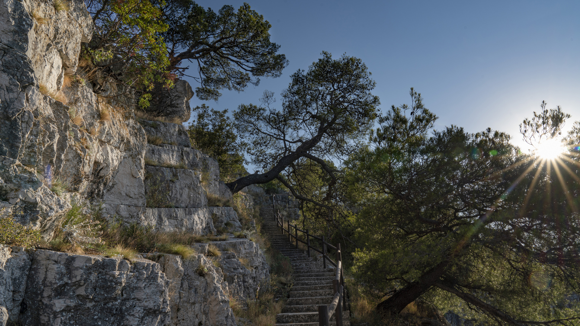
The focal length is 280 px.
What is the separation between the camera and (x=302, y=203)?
13.5 meters

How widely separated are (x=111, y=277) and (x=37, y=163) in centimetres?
205

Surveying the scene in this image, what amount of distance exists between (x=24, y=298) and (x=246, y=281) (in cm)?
526

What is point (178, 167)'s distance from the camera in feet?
31.7

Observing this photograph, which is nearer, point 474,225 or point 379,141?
point 474,225

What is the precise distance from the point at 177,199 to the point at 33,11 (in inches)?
220

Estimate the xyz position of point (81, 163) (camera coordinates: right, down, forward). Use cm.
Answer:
(-398, 1, 541)

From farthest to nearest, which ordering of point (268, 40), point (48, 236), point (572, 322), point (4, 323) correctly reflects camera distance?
1. point (268, 40)
2. point (572, 322)
3. point (48, 236)
4. point (4, 323)

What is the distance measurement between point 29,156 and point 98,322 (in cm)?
256

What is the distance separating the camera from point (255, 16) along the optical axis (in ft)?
37.9

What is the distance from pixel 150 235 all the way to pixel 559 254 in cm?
874

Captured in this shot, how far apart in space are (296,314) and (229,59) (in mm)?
10253

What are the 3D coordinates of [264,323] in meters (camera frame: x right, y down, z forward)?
(-0.63, 3.89, 6.89)

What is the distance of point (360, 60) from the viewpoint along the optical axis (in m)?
12.4

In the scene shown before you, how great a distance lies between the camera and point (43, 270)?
362 centimetres

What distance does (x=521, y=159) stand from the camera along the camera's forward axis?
21.1 feet

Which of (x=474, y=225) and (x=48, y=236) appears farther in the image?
(x=474, y=225)

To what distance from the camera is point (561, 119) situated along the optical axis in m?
6.29

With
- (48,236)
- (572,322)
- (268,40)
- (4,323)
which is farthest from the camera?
(268,40)

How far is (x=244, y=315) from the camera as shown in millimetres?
7062

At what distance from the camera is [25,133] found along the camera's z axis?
403cm

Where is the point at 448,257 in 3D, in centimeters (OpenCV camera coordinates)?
(373, 222, 666)

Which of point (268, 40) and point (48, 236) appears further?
point (268, 40)
